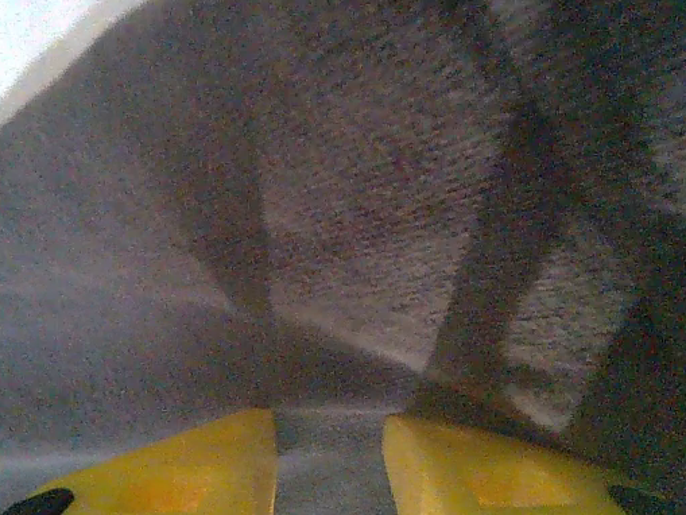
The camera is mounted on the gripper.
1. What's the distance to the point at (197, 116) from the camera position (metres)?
0.072 metres
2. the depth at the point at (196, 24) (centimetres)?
6.6 centimetres
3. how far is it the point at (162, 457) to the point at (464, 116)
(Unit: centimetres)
5.9 centimetres
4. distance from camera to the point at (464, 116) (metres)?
0.063 metres
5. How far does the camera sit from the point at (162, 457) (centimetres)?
7.2 centimetres
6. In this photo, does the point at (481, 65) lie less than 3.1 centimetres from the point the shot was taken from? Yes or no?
no
